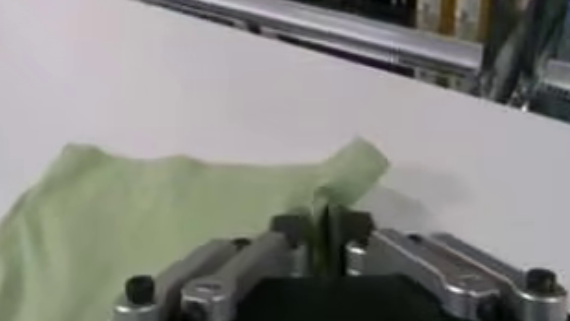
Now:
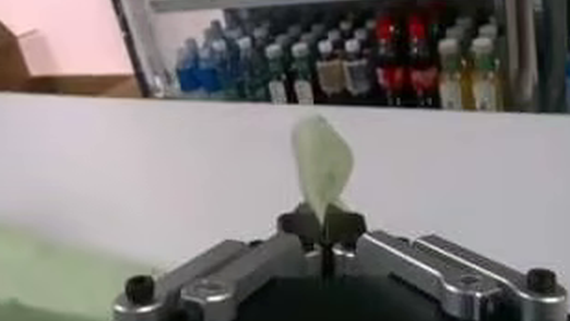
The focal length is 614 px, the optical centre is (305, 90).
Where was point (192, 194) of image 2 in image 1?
out of view
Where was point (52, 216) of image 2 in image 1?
out of view
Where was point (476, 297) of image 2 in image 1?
on the gripper
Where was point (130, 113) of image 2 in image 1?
out of view
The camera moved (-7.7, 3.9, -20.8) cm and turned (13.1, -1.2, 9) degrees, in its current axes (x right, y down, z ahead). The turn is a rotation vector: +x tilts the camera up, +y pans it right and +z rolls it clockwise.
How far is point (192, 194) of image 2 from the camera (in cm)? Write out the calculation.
In image 1: out of view, so can't triangulate
Estimated depth ≈ 49.9 cm
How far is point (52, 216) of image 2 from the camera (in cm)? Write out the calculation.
In image 1: out of view, so can't triangulate
Estimated depth ≈ 51.6 cm
